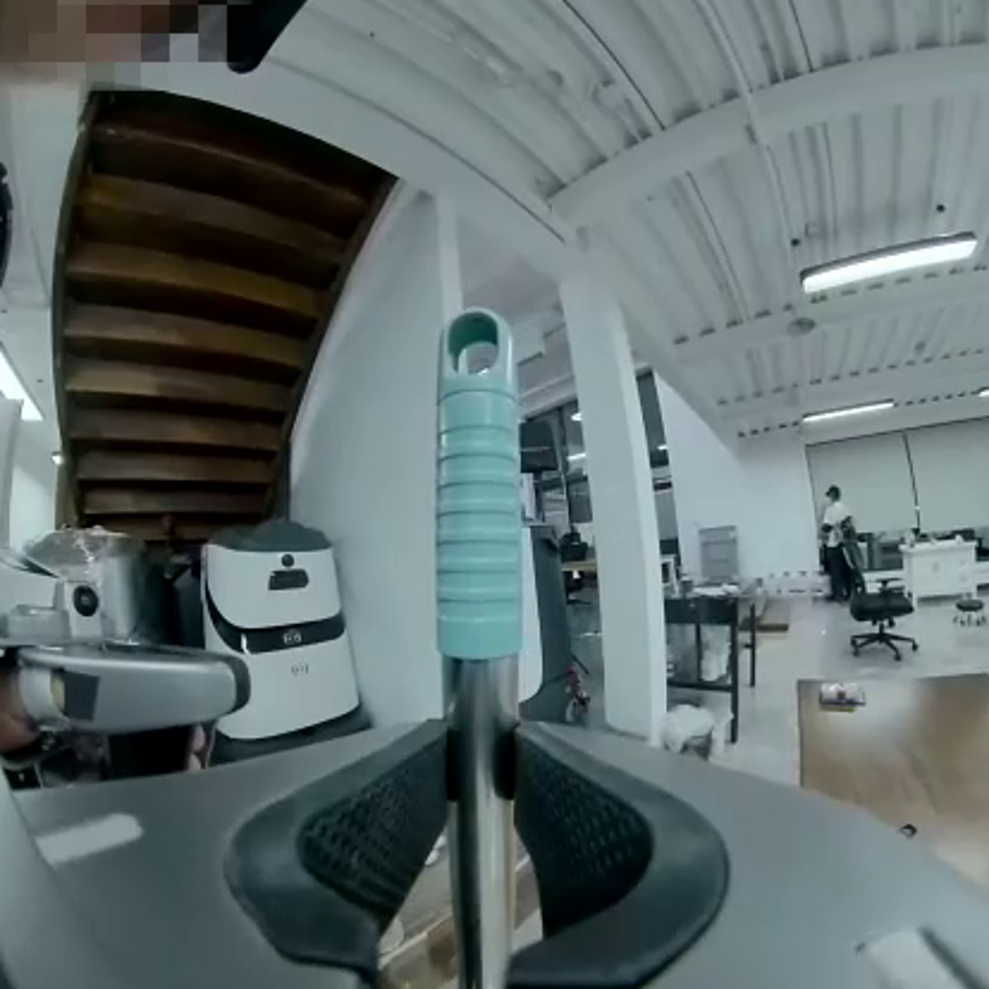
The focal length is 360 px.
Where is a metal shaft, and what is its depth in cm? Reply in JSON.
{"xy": [481, 748], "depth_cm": 9.5}
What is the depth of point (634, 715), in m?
1.520
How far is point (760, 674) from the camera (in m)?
2.482
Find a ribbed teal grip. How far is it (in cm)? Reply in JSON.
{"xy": [476, 404], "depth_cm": 9.8}
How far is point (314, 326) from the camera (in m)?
1.518
